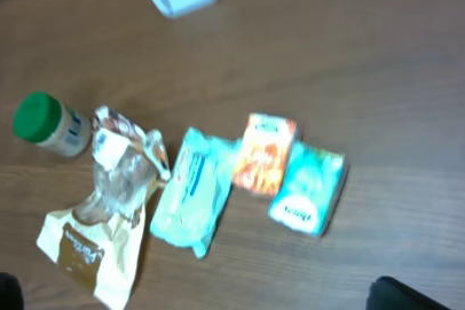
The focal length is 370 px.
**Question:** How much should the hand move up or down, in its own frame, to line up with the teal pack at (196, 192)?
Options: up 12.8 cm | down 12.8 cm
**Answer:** down 12.8 cm

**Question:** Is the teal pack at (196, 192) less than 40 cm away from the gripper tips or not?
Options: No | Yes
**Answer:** Yes

